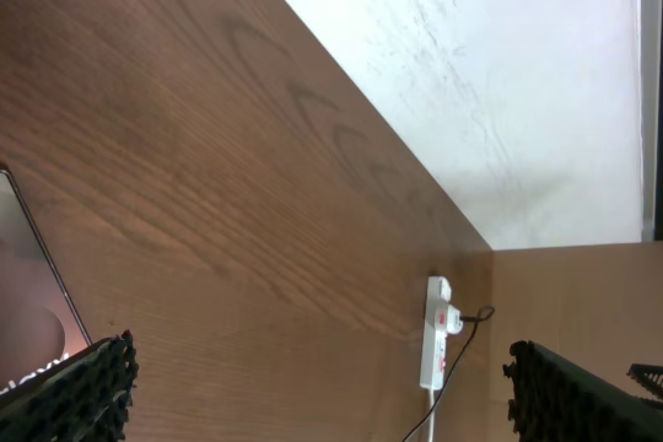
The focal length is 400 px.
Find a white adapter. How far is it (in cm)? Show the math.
Location: (442, 314)
Edges: (438, 389), (446, 279)
Apparent size = √((446 - 438)² + (389 - 279)²) = 110 px
True size ≈ 20.4 cm
Distance = focal length × true size / apparent size = 400 × 20.4 / 110 = 74.2 cm
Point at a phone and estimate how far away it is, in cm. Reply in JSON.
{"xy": [11, 330], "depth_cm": 24.8}
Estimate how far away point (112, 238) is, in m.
0.309
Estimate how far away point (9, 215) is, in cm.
24.9
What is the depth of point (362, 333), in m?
0.584
